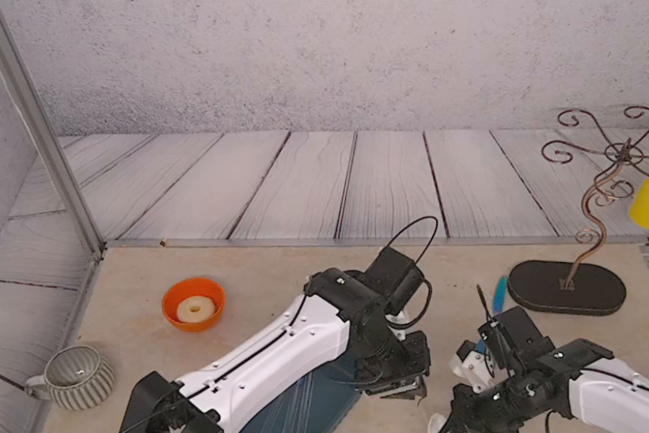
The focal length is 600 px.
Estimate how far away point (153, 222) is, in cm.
123.7
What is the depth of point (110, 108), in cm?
104.5
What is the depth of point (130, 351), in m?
1.084
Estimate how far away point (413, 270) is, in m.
0.714
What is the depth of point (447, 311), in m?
0.733
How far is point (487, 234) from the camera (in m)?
1.266
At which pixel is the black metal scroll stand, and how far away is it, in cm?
(581, 288), 112.9 cm
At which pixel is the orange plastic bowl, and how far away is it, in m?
(192, 304), 1.086 m
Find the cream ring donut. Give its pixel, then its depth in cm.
(191, 309), 107.7 cm
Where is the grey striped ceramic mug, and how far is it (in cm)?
(64, 381), 100.8 cm
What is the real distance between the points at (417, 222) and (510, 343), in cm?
18.6
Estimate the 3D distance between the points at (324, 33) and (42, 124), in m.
0.512
